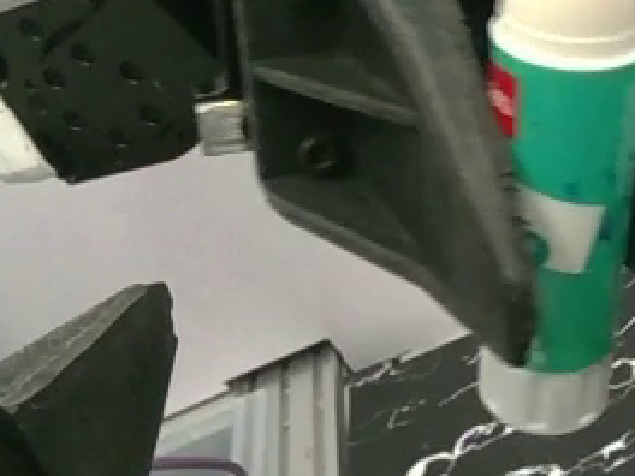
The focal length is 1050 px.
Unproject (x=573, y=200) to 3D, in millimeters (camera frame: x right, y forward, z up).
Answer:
(31, 124, 5)

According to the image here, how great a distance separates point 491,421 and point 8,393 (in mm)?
636

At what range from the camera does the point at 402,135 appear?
15.5cm

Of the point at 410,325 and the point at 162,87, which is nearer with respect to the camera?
the point at 162,87

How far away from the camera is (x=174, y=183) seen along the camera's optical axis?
78.2cm

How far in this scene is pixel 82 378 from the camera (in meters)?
0.118

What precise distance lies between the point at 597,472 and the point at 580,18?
22.21 inches

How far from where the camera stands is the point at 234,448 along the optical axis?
833 mm

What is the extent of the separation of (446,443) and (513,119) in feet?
2.026

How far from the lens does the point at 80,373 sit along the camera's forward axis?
0.117 metres

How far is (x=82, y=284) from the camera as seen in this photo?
2.723 feet

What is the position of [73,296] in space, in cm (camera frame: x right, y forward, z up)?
(-18.3, 83.5, -4.4)

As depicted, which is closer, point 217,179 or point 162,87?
point 162,87

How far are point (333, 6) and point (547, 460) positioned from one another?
0.538 m

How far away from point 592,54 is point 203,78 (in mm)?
169

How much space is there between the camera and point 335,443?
2.541ft

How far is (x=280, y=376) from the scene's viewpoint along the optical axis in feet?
2.848

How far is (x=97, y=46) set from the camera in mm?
278

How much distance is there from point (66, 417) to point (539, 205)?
59 mm

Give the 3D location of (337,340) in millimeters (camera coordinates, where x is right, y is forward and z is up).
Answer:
(20, 861, -82)
